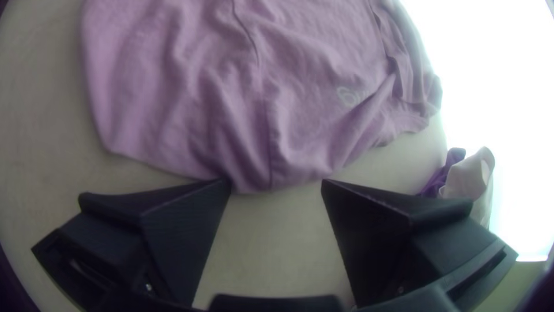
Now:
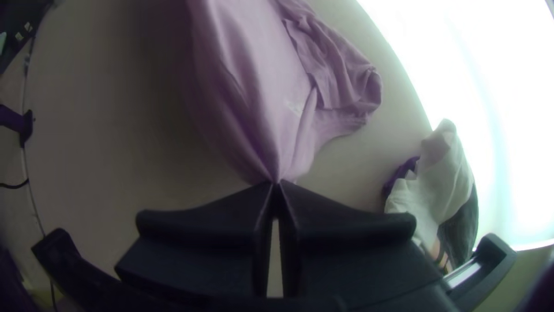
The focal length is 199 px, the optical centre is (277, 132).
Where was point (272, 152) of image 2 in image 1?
moved
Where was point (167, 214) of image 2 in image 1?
on the gripper
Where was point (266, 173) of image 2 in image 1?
moved
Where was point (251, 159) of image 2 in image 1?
moved
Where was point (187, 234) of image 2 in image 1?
on the gripper
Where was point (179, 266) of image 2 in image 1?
on the gripper
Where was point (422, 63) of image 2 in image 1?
[439, 54]
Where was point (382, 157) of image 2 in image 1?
[403, 185]
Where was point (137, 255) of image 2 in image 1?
on the gripper
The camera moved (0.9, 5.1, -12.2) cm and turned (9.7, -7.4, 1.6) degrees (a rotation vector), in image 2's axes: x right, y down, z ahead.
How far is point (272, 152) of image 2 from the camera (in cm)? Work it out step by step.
Same point in image 1: it moved, so can't triangulate
Depth by eye ≈ 11.8 cm
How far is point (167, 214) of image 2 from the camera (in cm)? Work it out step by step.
Same point in image 1: it moves with the camera, so can't triangulate
Depth by eye ≈ 4.0 cm
